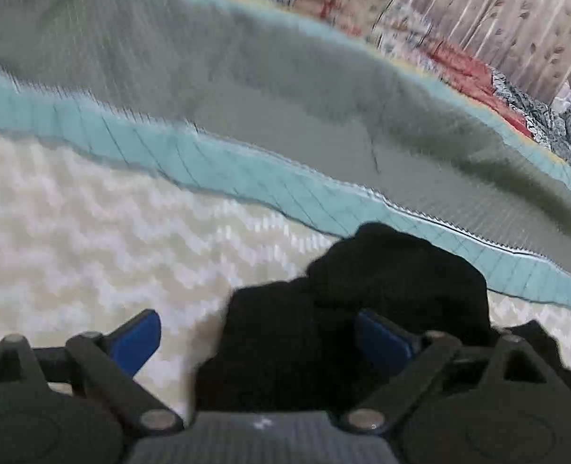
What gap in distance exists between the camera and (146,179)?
0.274 meters

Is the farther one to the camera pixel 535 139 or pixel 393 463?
pixel 535 139

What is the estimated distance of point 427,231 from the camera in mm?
375

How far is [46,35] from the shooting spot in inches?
13.06

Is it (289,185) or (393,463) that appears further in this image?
(289,185)

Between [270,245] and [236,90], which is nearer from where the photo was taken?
[270,245]

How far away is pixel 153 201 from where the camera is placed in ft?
0.851

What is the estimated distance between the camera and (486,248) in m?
0.402

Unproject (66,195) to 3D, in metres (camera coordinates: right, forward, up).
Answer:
(-0.168, 0.232, 0.029)

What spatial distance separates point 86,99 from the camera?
0.323 meters

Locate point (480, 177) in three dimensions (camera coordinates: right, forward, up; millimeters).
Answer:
(313, 500, 87)

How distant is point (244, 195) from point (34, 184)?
18.0 centimetres

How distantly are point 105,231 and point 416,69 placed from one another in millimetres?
517

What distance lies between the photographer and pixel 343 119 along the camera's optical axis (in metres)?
0.456

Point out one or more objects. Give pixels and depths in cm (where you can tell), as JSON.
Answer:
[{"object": "black pants", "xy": [376, 286]}, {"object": "cream zigzag bedspread", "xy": [18, 229], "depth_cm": 19.6}]

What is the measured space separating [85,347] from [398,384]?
82mm

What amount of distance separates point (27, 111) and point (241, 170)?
24.6cm

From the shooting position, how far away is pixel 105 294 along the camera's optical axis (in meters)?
0.190
